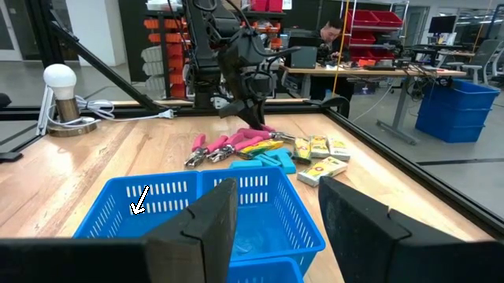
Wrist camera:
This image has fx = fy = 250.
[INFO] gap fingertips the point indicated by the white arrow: 12 inches
